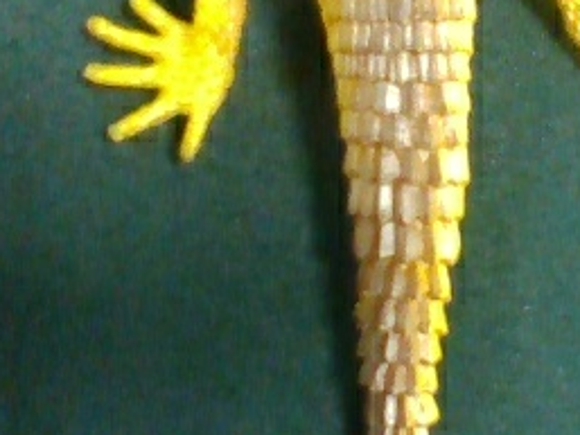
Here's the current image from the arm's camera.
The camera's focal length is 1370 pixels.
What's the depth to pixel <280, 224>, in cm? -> About 23.2 cm
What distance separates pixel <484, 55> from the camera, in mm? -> About 229 mm
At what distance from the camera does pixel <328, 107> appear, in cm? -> About 23.1 cm
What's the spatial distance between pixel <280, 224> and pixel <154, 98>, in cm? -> About 3.0 cm
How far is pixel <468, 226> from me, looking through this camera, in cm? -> About 22.9 cm
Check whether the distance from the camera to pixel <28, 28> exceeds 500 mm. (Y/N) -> N
